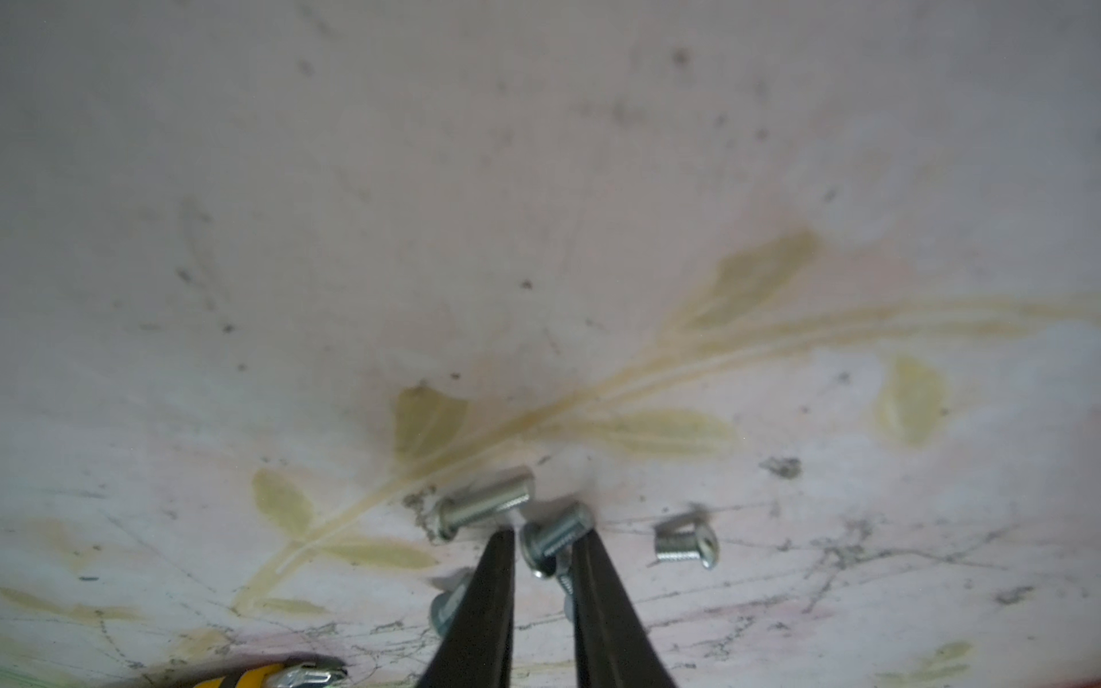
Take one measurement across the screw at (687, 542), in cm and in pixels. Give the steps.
Real span ≈ 1.6 cm
Endpoints: (655, 537), (718, 547)
Span in pixels = √((718 − 655)² + (547 − 537)²) = 64 px
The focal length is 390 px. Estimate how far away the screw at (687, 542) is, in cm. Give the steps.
Distance = focal length × real span / span in pixels = 390 × 1.6 / 64 = 9.8 cm
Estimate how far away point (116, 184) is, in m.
0.05
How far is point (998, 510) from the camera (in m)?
0.09
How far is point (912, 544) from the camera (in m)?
0.10
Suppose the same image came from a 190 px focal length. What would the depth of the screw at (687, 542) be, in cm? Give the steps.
Distance = focal length × real span / span in pixels = 190 × 1.6 / 64 = 4.8 cm
